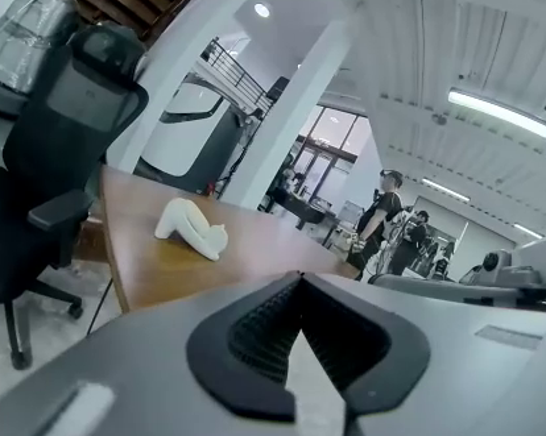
How far away from the viewer does the soap at (191, 229) sit?
(A) 3.21m
(B) 0.83m
(C) 0.42m
(D) 1.63m
Answer:
(C)
Is the separation between point (327, 156) and the camera under 4m?
(A) No
(B) Yes
Answer:
(A)
how far away is point (340, 34) from the camera in this shot
(A) 0.13m
(B) 0.59m
(C) 0.27m
(D) 1.26m
Answer:
(D)
Quick check: how far is point (251, 204) from the soap at (191, 229)?
(A) 2.17m
(B) 1.23m
Answer:
(B)
So which is further, point (251, 204) or point (323, 264)?
(A) point (323, 264)
(B) point (251, 204)
Answer:
(B)
